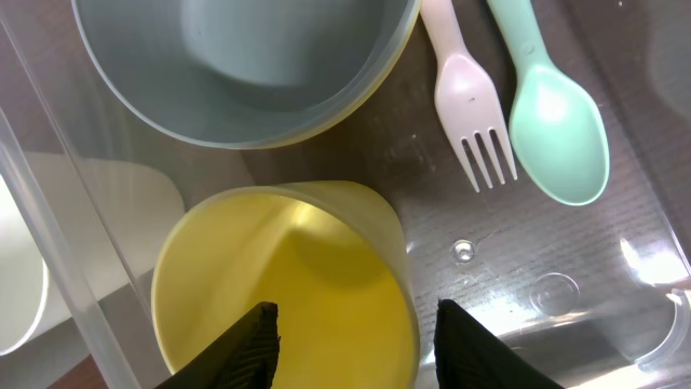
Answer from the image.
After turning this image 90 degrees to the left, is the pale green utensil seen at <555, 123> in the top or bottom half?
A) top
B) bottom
A

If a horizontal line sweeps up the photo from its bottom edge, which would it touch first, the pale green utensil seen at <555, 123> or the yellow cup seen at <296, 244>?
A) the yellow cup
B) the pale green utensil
A

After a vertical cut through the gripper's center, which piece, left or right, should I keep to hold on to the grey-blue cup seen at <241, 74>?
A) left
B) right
A

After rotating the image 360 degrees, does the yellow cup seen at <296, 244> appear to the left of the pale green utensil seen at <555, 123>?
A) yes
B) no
A

